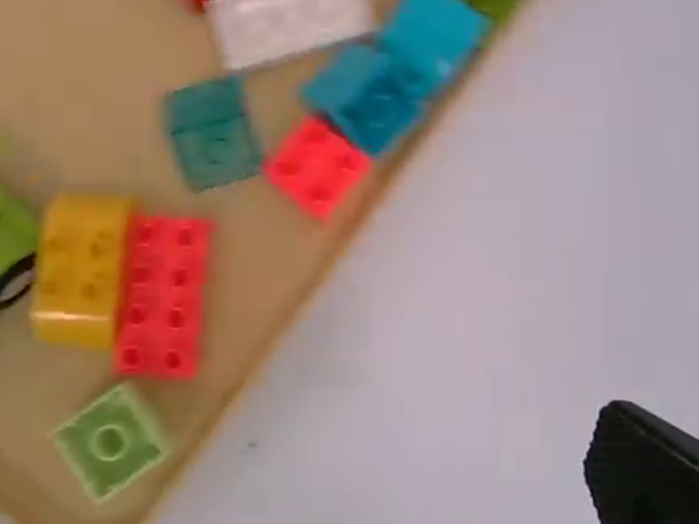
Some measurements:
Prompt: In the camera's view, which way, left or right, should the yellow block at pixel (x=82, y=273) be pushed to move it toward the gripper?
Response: right

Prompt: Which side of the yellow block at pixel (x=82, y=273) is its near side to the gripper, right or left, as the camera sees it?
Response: right

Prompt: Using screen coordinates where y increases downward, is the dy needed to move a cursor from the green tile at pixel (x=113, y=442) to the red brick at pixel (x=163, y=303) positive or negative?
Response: negative

